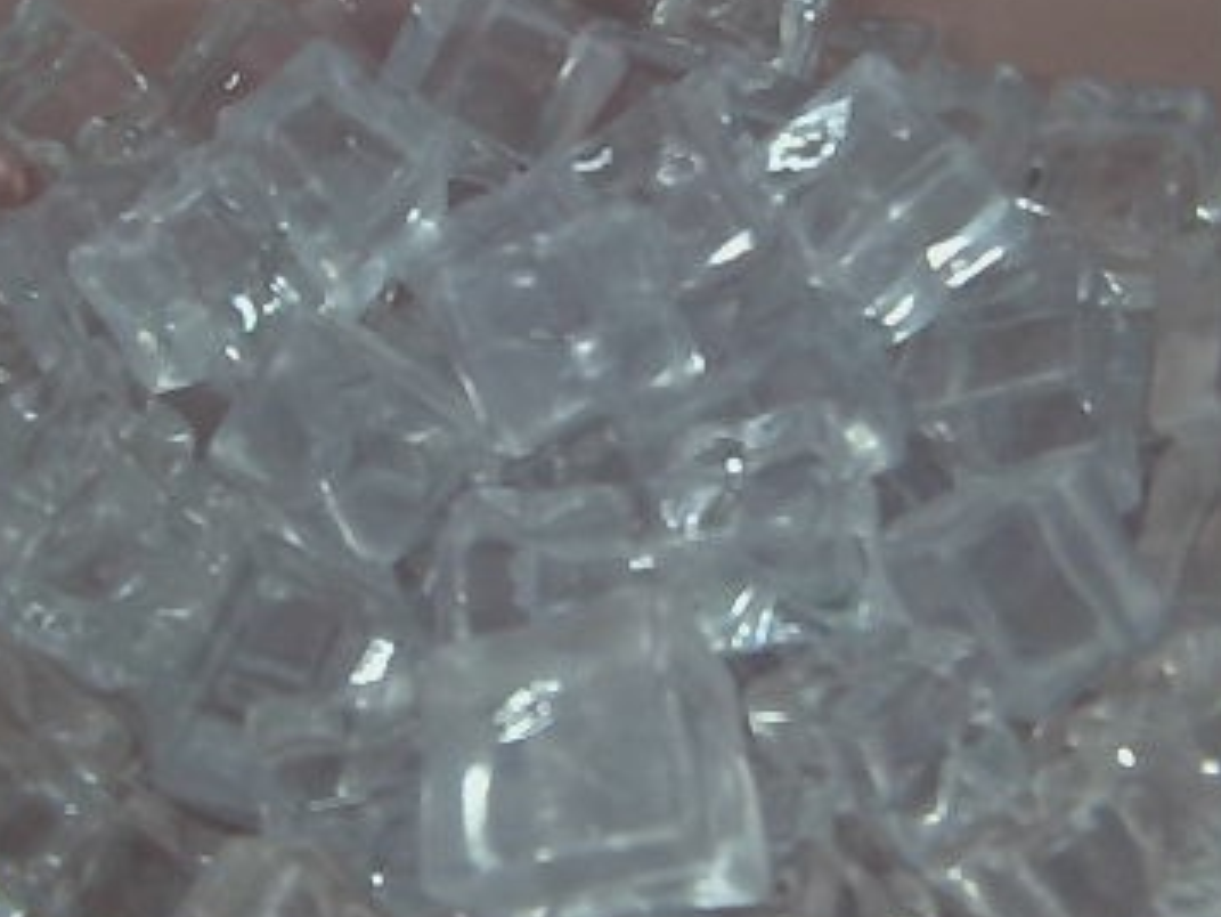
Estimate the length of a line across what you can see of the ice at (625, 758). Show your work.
Physical span ≈ 2.9 cm
Endpoints: (420, 797), (740, 737)
Span in the image = √((740 - 420)² + (797 - 737)²) = 326 px
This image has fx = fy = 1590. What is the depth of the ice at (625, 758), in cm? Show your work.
Distance = focal length · physical span / span in the image = 1590 · 2.9 / 326 = 14.1 cm
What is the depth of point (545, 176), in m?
0.204
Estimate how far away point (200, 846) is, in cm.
14.5
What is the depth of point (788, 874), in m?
0.142
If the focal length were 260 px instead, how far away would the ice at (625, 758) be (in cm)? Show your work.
Distance = focal length · physical span / span in the image = 260 · 2.9 / 326 = 2.3 cm
